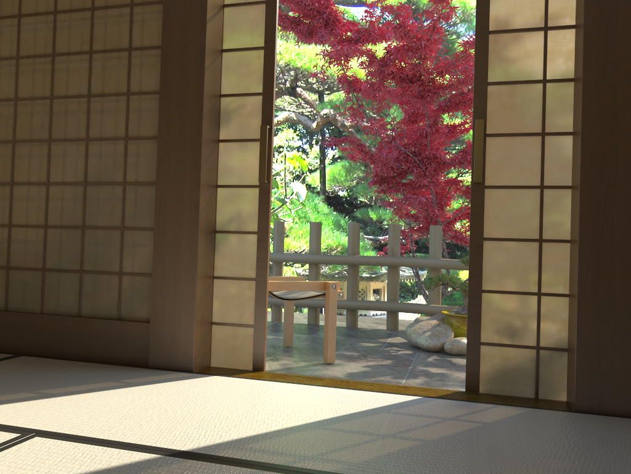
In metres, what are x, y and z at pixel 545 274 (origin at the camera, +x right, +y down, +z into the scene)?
(1.07, 0.18, 2.55)

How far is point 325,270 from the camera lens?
891 cm

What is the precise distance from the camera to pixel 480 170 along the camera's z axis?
2585 mm

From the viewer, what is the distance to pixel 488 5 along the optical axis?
2.64 m

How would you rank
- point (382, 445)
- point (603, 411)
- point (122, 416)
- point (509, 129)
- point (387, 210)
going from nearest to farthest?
point (382, 445), point (122, 416), point (603, 411), point (509, 129), point (387, 210)

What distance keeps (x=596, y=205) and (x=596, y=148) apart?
0.80 feet

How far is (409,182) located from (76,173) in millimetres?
3705

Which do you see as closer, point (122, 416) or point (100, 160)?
point (122, 416)

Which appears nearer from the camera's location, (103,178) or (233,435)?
(233,435)

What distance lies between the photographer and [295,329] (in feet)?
16.6

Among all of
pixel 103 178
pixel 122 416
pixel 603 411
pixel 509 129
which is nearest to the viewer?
pixel 122 416

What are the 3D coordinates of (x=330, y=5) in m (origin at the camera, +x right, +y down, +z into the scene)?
(0.17, -2.56, 6.07)

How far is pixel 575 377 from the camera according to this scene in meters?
2.32

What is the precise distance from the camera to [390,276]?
5304 mm

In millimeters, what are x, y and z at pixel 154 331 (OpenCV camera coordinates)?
(-842, 491, 2854)

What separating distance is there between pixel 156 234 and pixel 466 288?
2536mm

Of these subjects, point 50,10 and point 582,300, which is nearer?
point 582,300

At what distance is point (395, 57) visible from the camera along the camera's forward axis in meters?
5.09

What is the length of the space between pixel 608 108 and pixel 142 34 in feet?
7.84

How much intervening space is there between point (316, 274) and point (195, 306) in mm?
2778

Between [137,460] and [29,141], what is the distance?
2.30 meters

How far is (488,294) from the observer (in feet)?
8.58

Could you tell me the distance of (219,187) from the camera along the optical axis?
300 centimetres
